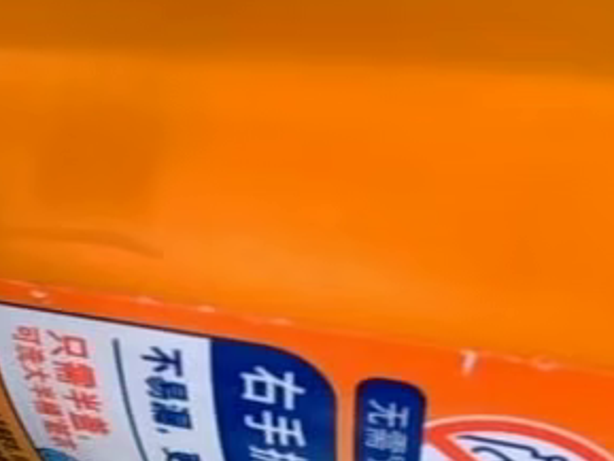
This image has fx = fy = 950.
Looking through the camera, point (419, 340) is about 3.1 inches away.
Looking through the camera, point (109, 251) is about 3.3 inches away.
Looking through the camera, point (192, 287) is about 3.2 inches away.
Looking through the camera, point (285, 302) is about 3.2 inches away.
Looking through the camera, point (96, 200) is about 3.2 inches away.
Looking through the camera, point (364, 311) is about 3.1 inches away.
